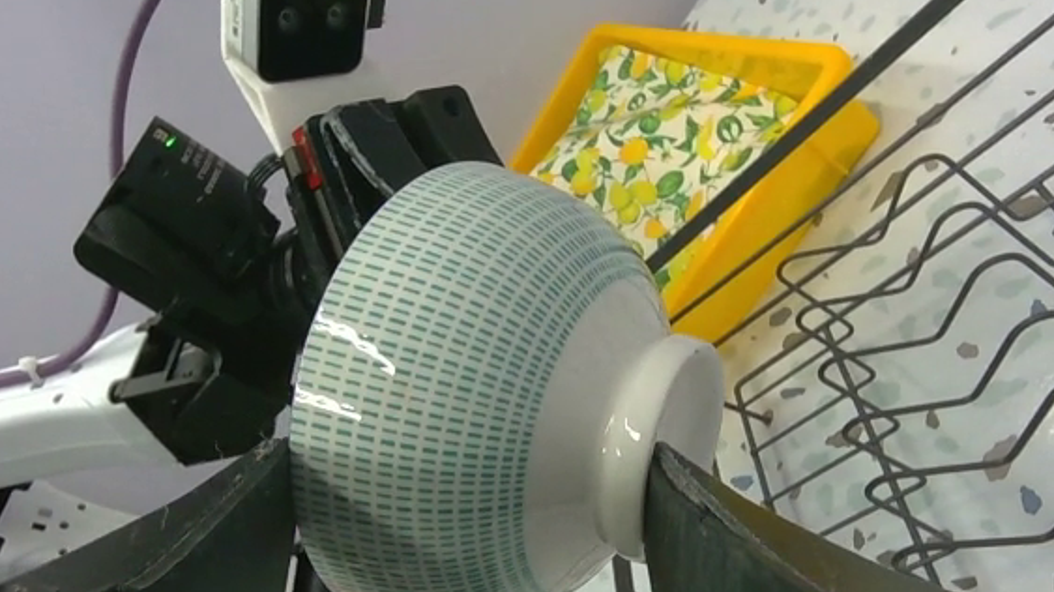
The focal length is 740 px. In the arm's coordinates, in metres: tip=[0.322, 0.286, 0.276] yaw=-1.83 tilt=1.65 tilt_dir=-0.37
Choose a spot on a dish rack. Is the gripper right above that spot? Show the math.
Dish rack: at (892, 422)
Where the gripper would land: (468, 457)
Gap right in the picture ≈ -0.003 m
Gap up in the picture ≈ 0.147 m
Picture right, in the arm's axes = (cos(yaw), sin(yaw)) = (cos(-1.83), sin(-1.83)) = (-0.256, -0.967)
Picture up, in the arm's axes = (-sin(yaw), cos(yaw)) = (0.967, -0.256)
Move = gap right × picture right + gap up × picture up = -0.003 × (-0.256, -0.967) + 0.147 × (0.967, -0.256) = (0.143, -0.035) m
Goal = tip + move = (0.322, 0.286) + (0.143, -0.035) = (0.465, 0.251) m
Distance to move = √(0.143² + (-0.035)²) = 0.147 m
Lined up (within 0.02 m)? 0.147 ≥ 0.02, so no
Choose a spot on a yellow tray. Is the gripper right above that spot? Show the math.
Yellow tray: at (804, 72)
Where the gripper would land: (468, 457)
Gap right in the picture ≈ 0.072 m
Gap up in the picture ≈ 0.340 m
Picture right, in the arm's axes = (cos(yaw), sin(yaw)) = (cos(-1.83), sin(-1.83)) = (-0.256, -0.967)
Picture up, in the arm's axes = (-sin(yaw), cos(yaw)) = (0.967, -0.256)
Move = gap right × picture right + gap up × picture up = 0.072 × (-0.256, -0.967) + 0.340 × (0.967, -0.256) = (0.310, -0.157) m
Goal = tip + move = (0.322, 0.286) + (0.310, -0.157) = (0.632, 0.129) m
Distance to move = √(0.310² + (-0.157)²) = 0.347 m
Lined up (within 0.02 m)? 0.347 ≥ 0.02, so no
